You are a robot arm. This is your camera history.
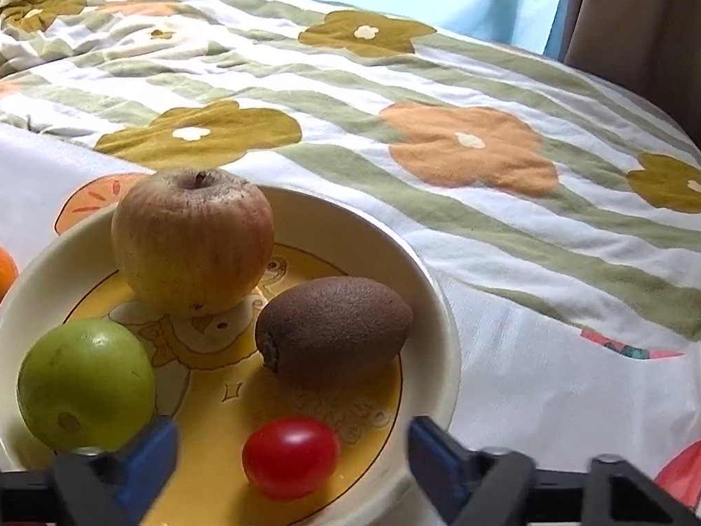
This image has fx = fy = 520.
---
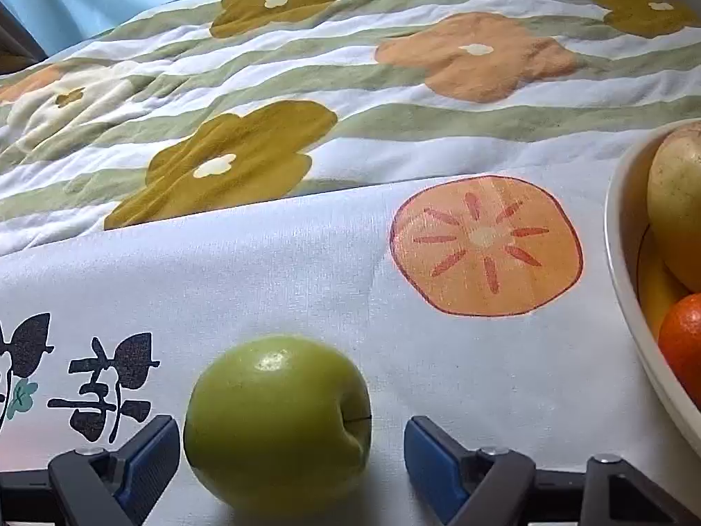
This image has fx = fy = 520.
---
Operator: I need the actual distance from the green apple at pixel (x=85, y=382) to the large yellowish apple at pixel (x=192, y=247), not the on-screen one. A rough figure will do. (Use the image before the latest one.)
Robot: Roughly 69mm.
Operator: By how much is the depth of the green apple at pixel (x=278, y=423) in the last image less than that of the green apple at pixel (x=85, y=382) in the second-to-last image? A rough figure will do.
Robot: 52mm.
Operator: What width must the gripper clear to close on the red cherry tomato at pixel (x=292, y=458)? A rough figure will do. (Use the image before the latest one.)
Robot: Roughly 33mm.
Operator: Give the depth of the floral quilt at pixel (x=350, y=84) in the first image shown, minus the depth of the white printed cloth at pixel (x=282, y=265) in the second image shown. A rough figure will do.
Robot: 613mm.
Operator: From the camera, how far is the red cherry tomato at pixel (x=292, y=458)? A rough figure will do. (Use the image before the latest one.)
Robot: Roughly 167mm.
